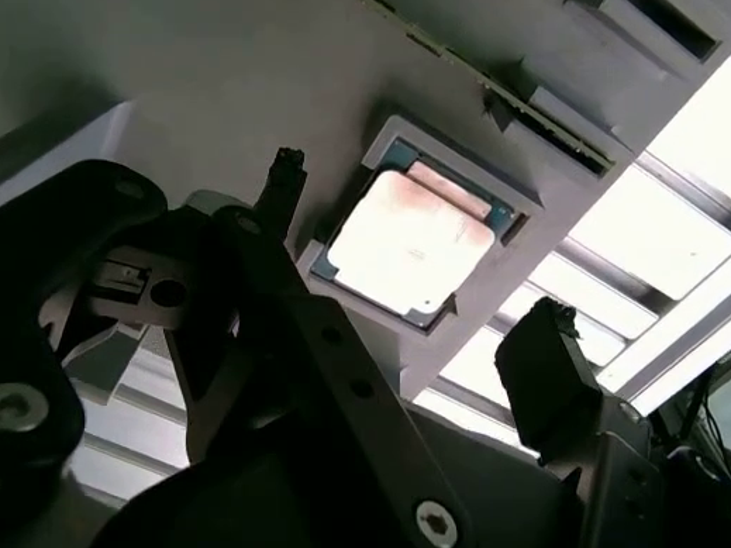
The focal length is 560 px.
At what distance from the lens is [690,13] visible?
0.132 metres

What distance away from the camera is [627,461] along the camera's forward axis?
0.091 metres

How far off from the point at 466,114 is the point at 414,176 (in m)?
0.025

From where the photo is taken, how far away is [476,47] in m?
0.159

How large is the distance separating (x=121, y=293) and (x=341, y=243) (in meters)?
0.091

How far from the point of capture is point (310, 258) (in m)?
0.185

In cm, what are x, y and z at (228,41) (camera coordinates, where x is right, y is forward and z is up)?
(-3.9, 16.1, 6.6)

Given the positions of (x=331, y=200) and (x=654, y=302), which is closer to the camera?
(x=331, y=200)

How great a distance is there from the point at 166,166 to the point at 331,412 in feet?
0.442

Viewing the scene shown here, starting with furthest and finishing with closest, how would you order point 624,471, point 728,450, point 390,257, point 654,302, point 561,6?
point 728,450
point 654,302
point 390,257
point 561,6
point 624,471

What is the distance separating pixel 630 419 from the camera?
11.2 cm

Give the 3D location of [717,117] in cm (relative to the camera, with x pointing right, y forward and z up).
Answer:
(11.1, 17.4, 4.9)

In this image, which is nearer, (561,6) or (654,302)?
(561,6)

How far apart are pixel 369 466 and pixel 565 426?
0.070 metres

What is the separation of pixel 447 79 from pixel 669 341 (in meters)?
0.142

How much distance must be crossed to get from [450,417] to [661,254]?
111 mm

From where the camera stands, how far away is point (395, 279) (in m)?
0.185

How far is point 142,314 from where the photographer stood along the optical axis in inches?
3.86

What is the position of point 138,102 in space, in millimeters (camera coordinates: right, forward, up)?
(-69, 172, 52)

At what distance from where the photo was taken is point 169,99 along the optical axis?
6.72 inches

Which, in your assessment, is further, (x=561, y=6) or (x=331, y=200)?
(x=331, y=200)

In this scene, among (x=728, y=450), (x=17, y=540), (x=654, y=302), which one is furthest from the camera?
(x=728, y=450)

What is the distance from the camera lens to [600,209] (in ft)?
0.631
